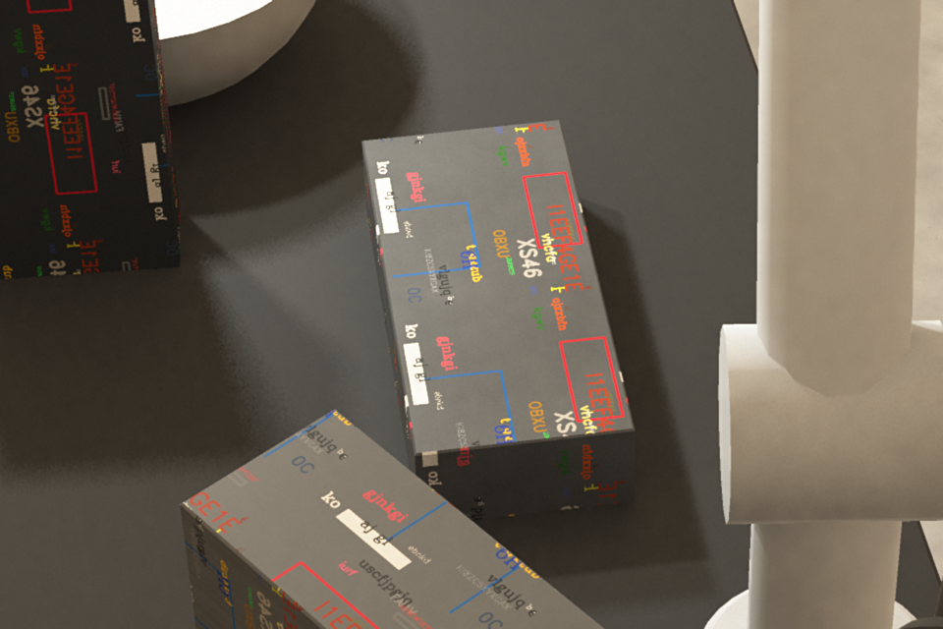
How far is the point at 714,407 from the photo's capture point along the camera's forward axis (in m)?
1.310

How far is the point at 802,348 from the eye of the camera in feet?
3.444

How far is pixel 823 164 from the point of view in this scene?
1023 millimetres

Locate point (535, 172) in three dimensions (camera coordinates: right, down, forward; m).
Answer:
(0.027, -0.059, 1.358)

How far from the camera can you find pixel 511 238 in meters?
1.328

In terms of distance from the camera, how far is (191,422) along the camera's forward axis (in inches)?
51.66

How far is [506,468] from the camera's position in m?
1.250

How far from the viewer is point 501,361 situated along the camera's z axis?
1.275 m

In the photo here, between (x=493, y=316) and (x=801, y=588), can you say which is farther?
(x=493, y=316)

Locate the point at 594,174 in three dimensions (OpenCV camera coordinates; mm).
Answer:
(54, -61, 1418)

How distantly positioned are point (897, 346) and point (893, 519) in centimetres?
6.2

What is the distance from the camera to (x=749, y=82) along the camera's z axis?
1.462 m

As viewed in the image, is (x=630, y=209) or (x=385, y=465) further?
(x=630, y=209)

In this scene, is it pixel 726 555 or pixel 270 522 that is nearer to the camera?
pixel 270 522

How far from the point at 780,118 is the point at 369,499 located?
0.584ft

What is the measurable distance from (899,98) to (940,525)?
4.752 ft

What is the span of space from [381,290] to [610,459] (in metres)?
0.147

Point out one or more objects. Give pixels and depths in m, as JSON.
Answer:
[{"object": "box", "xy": [497, 321], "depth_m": 1.291}]
